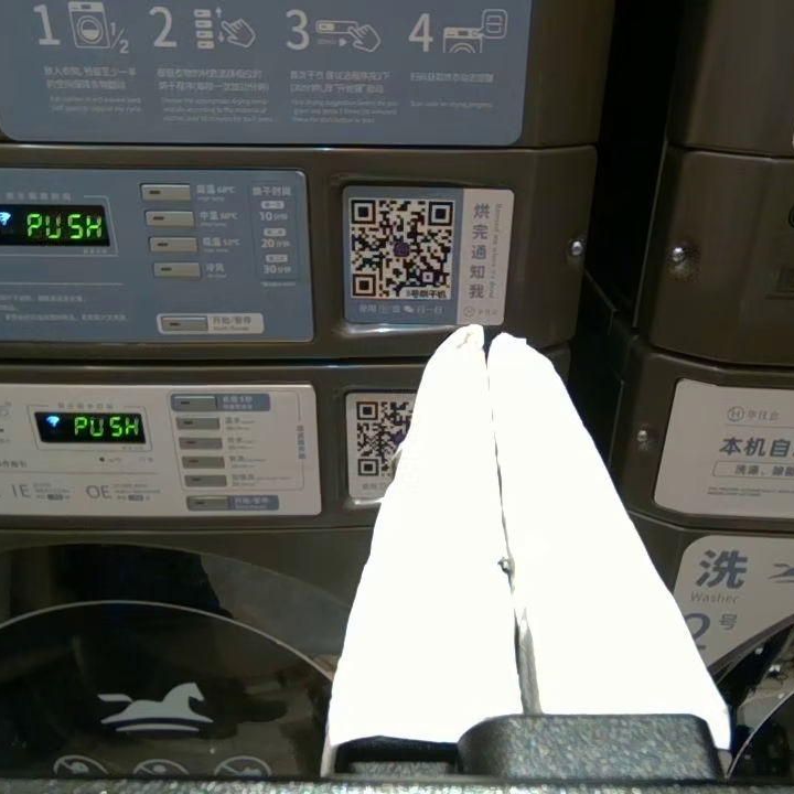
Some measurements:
[request] Someone meant to say 'the right one' of the display and the QR-code sticker at pixel (377, 411), as the camera sees them, but said 'the left one' by mistake. Which did they intend, the QR-code sticker at pixel (377, 411) or the display?
(A) the QR-code sticker
(B) the display
[reply] (A)
[request] Picture a shutter sliding up over the image from the bottom. Which gets covered first: the display or the QR-code sticker at pixel (377, 411)?
(A) the display
(B) the QR-code sticker
[reply] (B)
[request] If your gaze crosses the photo side to side and lands on the QR-code sticker at pixel (377, 411) earlier than the display, which edge is it heading toward, right or left?
(A) left
(B) right
[reply] (A)
